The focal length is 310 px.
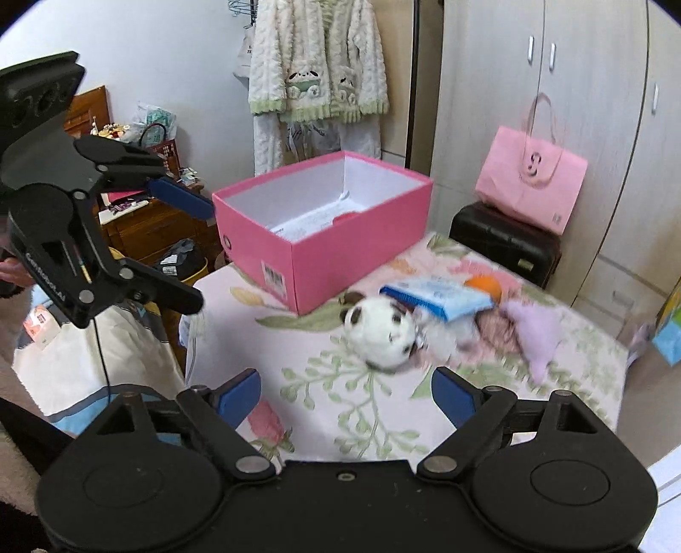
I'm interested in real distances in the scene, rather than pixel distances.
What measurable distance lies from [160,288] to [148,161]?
0.413 feet

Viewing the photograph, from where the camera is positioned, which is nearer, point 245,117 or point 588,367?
point 588,367

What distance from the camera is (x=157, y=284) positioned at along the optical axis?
0.144 meters

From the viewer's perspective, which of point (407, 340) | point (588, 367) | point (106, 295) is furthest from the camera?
point (588, 367)

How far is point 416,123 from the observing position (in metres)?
1.174

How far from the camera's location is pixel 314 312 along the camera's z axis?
40.2cm

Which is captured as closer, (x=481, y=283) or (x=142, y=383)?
(x=481, y=283)

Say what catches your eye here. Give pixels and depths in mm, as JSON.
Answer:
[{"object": "pink box", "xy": [323, 238], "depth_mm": 348}, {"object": "tabletop", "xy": [349, 408], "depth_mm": 306}, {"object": "panda plush", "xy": [380, 334], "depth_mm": 300}]

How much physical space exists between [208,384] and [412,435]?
0.725ft

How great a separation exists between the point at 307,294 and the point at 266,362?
0.313 feet

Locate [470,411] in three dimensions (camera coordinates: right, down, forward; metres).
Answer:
(0.042, 0.037, 0.097)

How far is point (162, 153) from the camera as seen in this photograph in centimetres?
111.7

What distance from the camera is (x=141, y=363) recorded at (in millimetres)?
671

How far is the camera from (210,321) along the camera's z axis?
0.385 meters

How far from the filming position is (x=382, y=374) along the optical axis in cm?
33.7

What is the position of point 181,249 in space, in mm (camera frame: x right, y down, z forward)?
(-659, -211, 1142)

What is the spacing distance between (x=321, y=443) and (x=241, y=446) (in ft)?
0.776

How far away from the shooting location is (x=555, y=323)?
0.339 m
